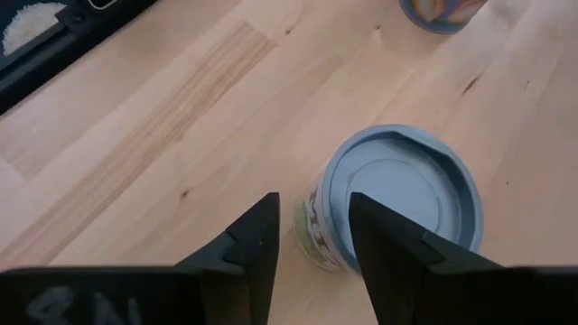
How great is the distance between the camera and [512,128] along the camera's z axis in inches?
8.99

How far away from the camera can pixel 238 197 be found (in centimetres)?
19.0

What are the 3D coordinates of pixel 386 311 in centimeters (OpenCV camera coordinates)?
(2.6, 3.9, 7.6)

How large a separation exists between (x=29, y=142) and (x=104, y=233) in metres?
0.080

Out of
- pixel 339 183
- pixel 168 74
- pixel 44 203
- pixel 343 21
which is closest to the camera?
pixel 339 183

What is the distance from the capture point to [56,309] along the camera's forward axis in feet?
0.110

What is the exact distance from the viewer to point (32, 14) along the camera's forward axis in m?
0.209

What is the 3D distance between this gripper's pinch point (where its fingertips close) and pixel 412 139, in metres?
0.053

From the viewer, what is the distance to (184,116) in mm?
202

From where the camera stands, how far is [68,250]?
6.71 inches

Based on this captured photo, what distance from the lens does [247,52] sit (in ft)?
0.729

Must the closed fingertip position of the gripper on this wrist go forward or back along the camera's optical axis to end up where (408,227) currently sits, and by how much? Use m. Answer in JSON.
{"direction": "back", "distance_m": 0.033}

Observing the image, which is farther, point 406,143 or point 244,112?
point 244,112

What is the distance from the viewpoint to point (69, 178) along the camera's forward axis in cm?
18.2

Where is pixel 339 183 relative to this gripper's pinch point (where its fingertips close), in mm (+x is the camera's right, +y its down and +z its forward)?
(10, -10, 11)

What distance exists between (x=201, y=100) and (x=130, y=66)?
0.059 metres

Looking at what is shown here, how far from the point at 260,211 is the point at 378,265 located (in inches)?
1.44

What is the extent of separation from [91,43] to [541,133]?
0.353 m

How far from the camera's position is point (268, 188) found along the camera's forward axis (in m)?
0.194

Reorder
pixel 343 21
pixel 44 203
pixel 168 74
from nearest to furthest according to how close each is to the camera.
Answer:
pixel 44 203 → pixel 168 74 → pixel 343 21

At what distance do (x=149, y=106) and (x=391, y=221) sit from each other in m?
0.183

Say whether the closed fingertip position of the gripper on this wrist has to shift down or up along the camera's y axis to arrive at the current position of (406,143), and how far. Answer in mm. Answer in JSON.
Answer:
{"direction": "up", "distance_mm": 27}

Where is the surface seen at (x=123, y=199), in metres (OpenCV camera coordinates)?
(-0.104, 0.023, 0.182)

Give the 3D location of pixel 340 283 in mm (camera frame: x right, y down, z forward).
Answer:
(32, 75, 182)

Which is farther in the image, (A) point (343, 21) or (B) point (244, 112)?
(A) point (343, 21)

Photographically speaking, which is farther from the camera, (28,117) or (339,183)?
(28,117)

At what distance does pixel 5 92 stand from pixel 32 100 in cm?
1.5
